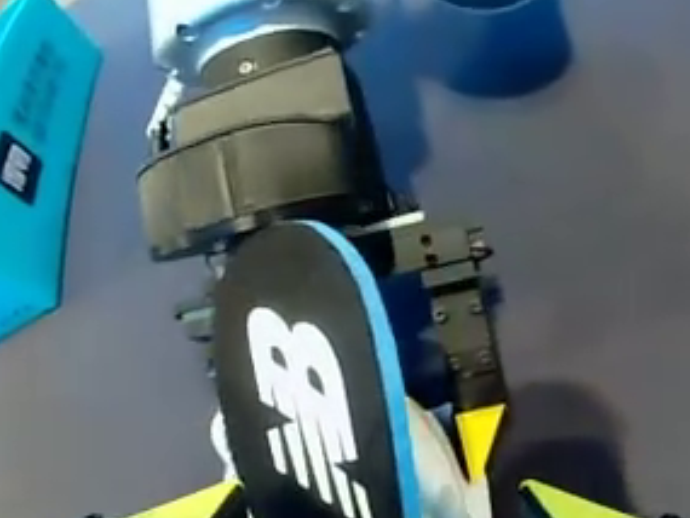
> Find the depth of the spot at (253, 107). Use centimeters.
about 17.4cm
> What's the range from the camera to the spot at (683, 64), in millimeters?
about 271mm
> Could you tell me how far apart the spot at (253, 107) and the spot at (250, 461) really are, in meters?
about 0.117m
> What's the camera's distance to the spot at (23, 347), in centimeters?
about 37.4cm
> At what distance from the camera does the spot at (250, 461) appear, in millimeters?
about 134mm
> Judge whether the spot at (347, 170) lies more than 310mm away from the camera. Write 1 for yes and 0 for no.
0
